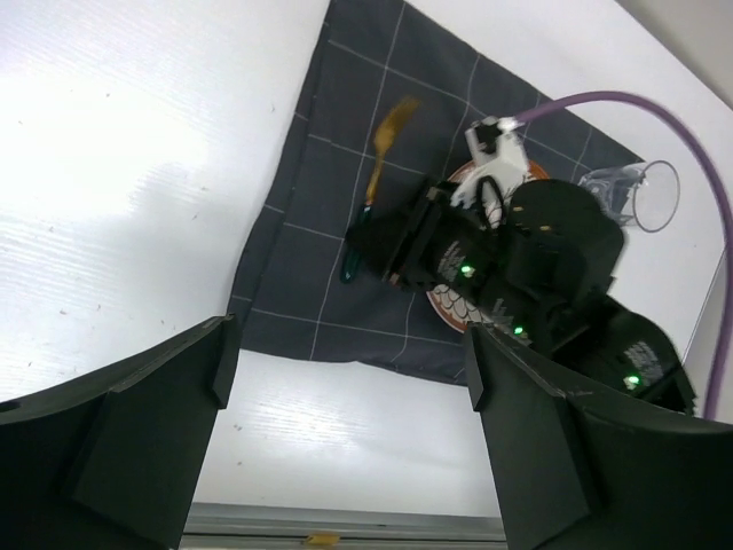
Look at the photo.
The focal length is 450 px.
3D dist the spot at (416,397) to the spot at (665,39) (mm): 581
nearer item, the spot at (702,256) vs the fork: fork
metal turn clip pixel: no metal turn clip in this image
